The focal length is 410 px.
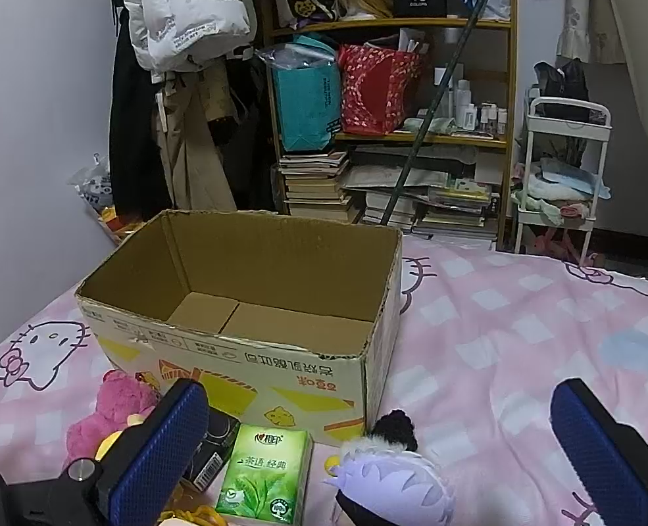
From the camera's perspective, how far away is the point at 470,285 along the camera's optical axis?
440 mm

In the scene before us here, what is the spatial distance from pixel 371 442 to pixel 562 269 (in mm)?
366

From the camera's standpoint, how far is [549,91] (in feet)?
2.425

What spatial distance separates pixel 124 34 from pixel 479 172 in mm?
1138

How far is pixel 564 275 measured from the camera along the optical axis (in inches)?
17.39

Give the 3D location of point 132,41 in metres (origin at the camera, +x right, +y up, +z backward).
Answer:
(-0.543, 0.593, -0.901)

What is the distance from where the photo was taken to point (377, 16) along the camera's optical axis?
3.170 ft

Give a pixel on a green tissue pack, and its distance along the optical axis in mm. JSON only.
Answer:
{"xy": [266, 470], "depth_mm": 247}

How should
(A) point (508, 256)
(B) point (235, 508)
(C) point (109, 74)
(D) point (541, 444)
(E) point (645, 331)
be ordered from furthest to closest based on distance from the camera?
(C) point (109, 74) → (A) point (508, 256) → (E) point (645, 331) → (D) point (541, 444) → (B) point (235, 508)

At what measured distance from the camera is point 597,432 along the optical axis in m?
0.067

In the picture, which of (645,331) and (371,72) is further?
(371,72)

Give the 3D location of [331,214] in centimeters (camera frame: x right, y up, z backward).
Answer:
(2.3, 15.0, -124.2)

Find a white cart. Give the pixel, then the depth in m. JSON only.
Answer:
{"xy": [560, 169], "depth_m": 0.907}

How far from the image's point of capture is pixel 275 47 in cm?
100.6

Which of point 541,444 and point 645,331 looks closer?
point 541,444

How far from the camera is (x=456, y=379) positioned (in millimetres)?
326

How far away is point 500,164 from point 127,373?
1055 mm

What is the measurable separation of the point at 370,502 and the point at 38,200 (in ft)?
4.291

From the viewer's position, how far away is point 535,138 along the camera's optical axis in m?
0.965

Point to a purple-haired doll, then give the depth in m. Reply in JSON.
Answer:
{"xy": [383, 513], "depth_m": 0.192}
